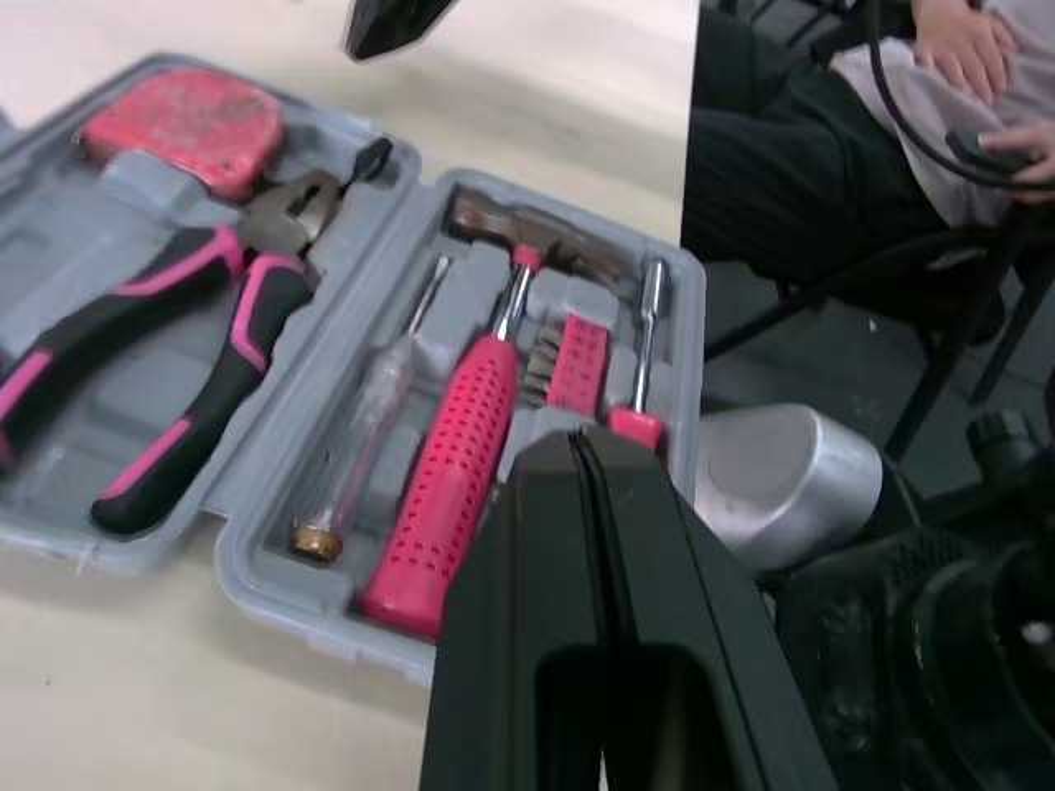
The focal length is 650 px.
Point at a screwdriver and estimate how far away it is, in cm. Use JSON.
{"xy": [434, 531], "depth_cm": 16.5}
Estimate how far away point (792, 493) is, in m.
0.329
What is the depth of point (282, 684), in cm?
14.7
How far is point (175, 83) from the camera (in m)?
0.241
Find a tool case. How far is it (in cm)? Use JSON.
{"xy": [83, 223], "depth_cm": 20.1}
